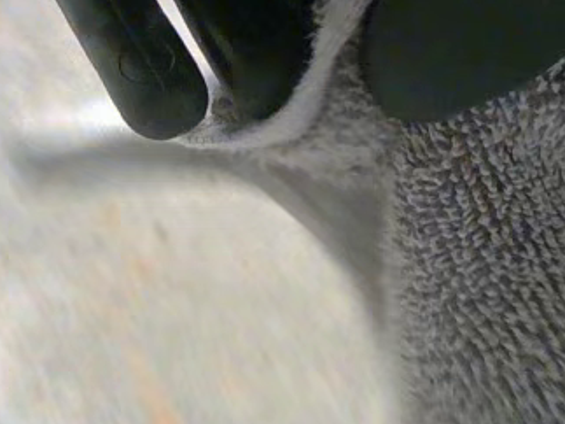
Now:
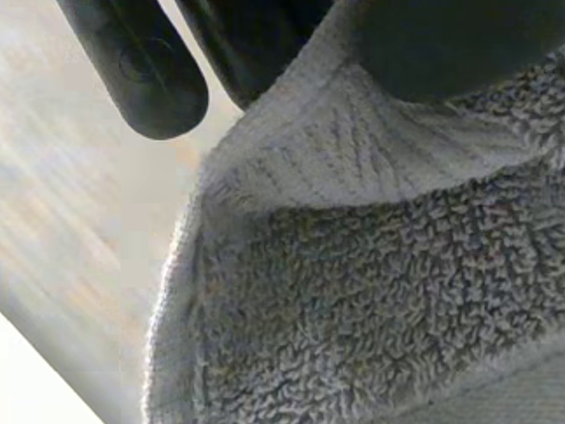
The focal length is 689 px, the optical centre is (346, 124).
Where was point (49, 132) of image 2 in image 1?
[52, 406]
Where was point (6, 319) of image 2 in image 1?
out of view
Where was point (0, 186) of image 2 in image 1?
out of view
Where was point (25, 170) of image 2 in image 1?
out of view
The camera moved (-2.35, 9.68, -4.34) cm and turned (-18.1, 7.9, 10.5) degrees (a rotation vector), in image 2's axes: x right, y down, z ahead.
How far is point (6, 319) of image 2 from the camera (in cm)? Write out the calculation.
In image 1: out of view, so can't triangulate
Estimated depth: about 62.2 cm
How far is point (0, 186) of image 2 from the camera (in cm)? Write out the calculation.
In image 1: out of view, so can't triangulate
Estimated depth: about 64.4 cm
